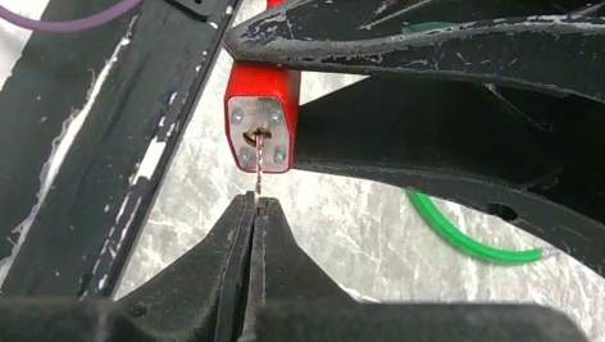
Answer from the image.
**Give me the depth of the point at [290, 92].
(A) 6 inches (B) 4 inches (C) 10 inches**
(A) 6 inches

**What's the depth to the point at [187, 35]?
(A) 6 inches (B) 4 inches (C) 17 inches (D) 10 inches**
(C) 17 inches

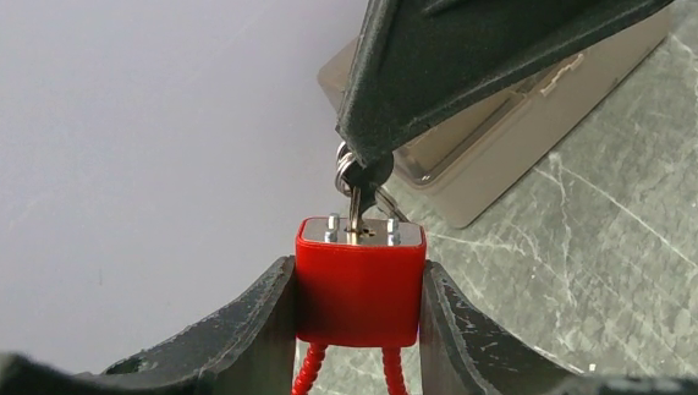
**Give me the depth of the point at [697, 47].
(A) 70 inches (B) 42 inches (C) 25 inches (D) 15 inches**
(C) 25 inches

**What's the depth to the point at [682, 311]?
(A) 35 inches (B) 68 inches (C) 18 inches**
(C) 18 inches

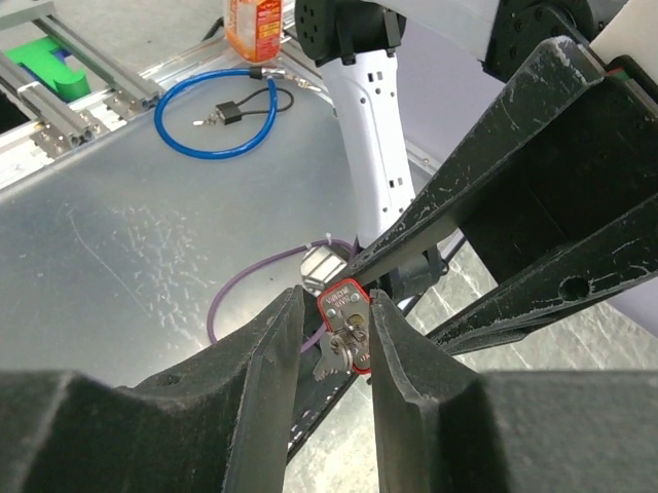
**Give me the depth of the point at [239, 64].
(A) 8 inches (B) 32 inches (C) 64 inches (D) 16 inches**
(B) 32 inches

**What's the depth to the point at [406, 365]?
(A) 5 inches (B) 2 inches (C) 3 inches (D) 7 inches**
(C) 3 inches

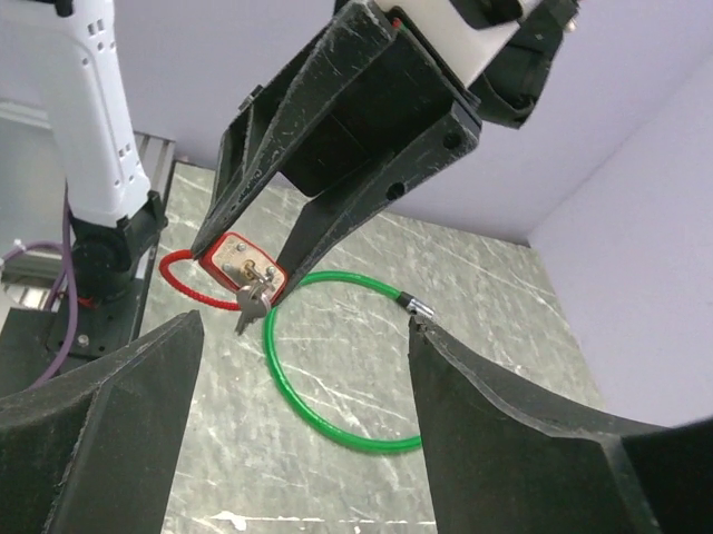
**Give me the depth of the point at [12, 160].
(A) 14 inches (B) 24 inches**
(B) 24 inches

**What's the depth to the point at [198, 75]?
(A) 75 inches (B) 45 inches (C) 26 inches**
(C) 26 inches

